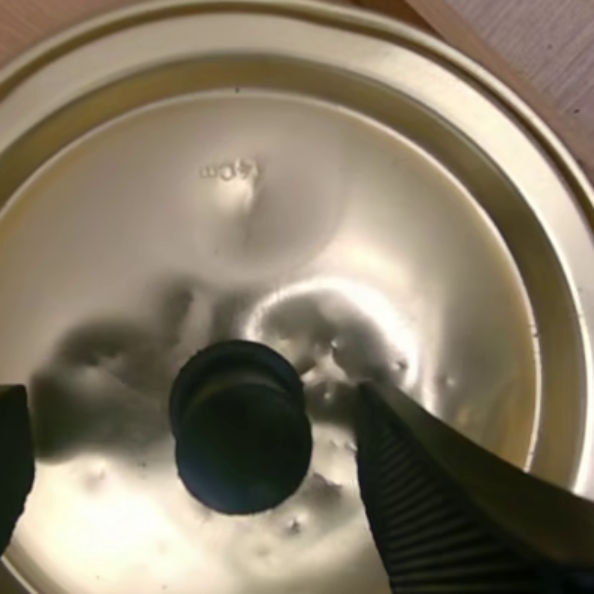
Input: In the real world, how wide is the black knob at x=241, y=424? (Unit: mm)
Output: 25
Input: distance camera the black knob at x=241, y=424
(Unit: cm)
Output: 10.7
